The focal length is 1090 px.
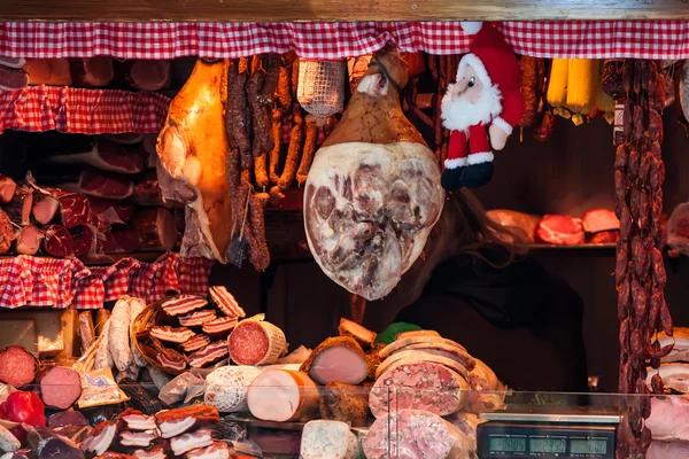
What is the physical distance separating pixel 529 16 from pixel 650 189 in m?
1.17

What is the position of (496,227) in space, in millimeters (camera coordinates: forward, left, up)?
(8539, -1188, 13)

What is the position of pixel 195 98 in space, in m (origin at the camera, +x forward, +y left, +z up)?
(6.36, 0.86, 0.76)

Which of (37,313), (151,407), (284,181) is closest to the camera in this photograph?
(151,407)

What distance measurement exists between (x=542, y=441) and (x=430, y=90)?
154 inches

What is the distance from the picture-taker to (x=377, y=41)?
5223mm

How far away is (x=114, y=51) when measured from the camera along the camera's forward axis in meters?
5.43

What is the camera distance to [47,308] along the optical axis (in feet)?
25.2

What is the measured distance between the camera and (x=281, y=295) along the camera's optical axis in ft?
29.2

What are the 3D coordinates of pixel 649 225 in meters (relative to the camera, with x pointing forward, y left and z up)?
(5.40, -1.51, 0.02)

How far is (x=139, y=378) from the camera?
267 inches

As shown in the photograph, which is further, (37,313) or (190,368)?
(37,313)

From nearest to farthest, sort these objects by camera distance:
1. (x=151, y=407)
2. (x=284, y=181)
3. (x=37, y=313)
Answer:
(x=151, y=407), (x=284, y=181), (x=37, y=313)

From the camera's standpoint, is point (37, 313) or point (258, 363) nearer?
point (258, 363)

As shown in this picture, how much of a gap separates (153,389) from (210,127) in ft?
5.90

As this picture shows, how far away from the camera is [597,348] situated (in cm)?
862

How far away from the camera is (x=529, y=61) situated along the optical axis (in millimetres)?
5898

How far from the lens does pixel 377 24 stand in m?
5.25

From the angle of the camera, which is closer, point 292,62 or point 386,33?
point 386,33

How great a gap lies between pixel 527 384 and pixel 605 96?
3.05 metres

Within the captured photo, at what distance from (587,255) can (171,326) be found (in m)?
3.57

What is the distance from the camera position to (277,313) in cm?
887

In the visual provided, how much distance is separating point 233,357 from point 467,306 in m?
2.73
